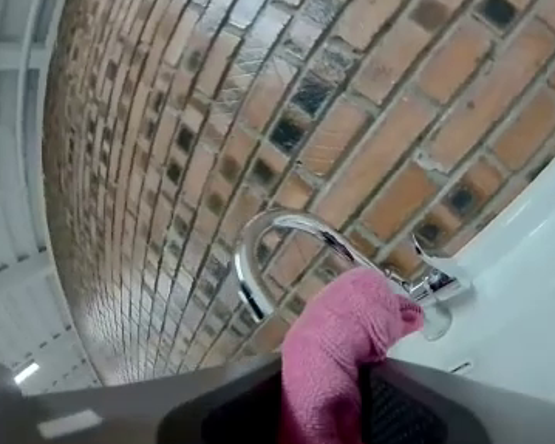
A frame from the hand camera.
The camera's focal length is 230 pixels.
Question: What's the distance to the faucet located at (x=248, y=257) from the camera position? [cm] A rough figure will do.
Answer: 19 cm

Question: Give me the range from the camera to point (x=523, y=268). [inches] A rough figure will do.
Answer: 6 in

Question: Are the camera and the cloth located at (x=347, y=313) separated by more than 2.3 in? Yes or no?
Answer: yes

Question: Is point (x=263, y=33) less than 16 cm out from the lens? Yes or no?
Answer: no

